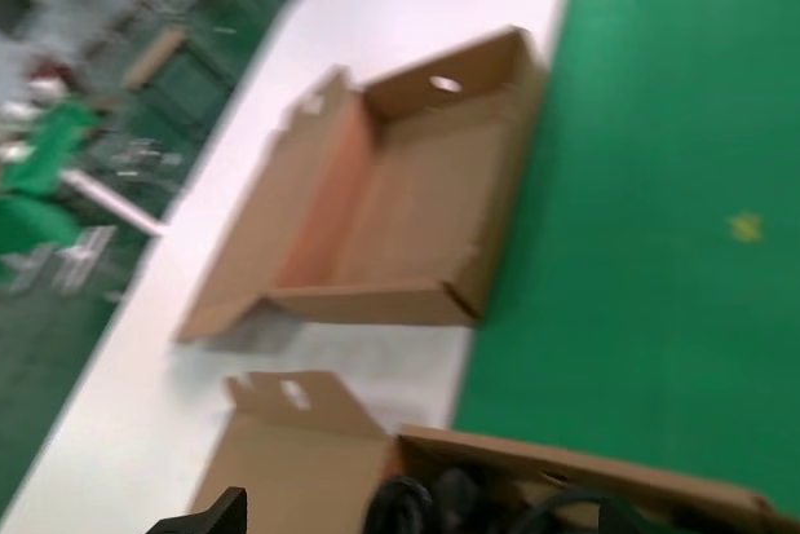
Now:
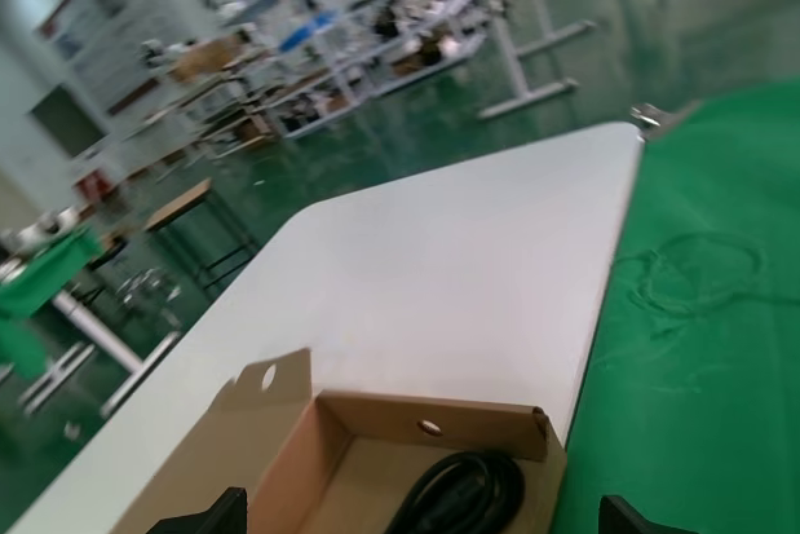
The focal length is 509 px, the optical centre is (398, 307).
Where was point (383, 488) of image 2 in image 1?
[416, 132]
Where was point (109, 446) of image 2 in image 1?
[194, 196]
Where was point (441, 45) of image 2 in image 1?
out of view
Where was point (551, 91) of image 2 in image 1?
out of view
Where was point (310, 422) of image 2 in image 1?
[357, 99]
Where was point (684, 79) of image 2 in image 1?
out of view
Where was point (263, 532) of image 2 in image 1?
[340, 167]
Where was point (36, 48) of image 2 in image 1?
out of view
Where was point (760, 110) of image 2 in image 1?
out of view
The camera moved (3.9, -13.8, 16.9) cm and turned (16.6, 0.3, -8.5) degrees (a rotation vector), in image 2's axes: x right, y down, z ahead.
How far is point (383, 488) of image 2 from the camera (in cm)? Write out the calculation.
Same point in image 1: (416, 132)
Lens distortion: small
Without the rotation = (416, 132) rotated by (-16.6, -0.3, 8.5) degrees = (426, 289)
Disparity in y = 289 − 488 = -199 px
Pixels from centre = 289 − 307 = -18 px
Depth = (focal length × move down − pixels from centre × move ahead) ÷ disparity = (509 × (-13.8) − (-18) × 16.9) ÷ (-199) = (-7024.2 − (-304.2)) ÷ (-199) = -6720 ÷ (-199) = 33.8 cm
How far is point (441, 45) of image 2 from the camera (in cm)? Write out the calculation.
Same point in image 1: out of view, so can't triangulate
Depth ≈ 330.6 cm
